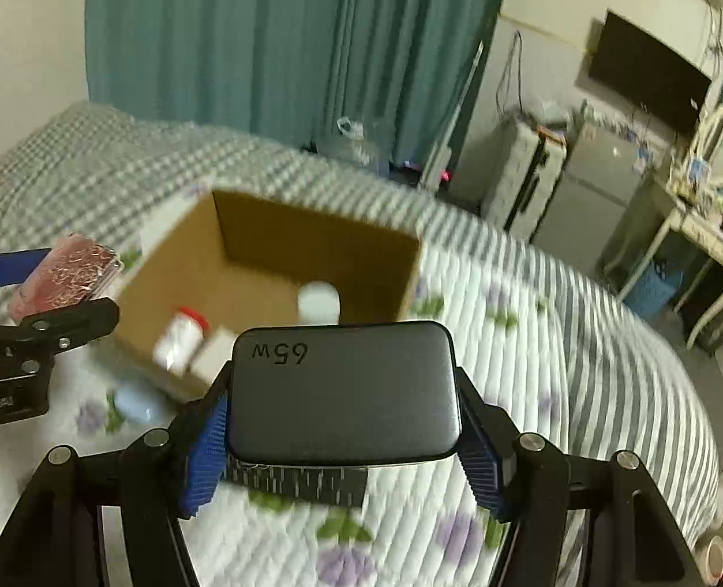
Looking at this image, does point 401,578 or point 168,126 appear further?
point 168,126

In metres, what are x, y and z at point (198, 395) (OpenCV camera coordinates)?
(-0.119, 0.077, 0.235)

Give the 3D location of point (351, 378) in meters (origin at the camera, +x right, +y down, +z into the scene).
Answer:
(-0.003, 0.023, 0.095)

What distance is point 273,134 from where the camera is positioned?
1.680 metres

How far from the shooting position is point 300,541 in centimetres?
23.8

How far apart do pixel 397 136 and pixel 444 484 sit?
6.862 ft

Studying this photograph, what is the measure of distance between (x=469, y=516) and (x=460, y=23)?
2.144 metres

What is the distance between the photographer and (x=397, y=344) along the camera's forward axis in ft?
0.323

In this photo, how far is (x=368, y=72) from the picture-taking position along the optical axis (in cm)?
186.3

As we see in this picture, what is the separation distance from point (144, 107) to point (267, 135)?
0.773 m

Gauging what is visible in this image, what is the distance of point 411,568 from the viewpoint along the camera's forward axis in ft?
0.732

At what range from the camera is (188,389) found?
0.230 m

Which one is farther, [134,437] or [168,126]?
[168,126]

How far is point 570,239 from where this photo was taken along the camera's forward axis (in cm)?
157.8

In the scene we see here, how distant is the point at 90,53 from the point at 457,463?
121.3cm

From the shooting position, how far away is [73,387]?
27.0 centimetres

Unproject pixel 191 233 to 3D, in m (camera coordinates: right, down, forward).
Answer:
(-0.167, -0.058, 0.318)

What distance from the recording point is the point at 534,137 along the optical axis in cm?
135.0

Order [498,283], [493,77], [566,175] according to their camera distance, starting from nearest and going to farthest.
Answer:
[498,283] → [566,175] → [493,77]

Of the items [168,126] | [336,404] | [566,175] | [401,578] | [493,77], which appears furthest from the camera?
[493,77]

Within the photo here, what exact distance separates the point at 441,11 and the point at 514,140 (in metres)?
0.907

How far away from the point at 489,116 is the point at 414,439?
206.0cm

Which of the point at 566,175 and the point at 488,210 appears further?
the point at 488,210
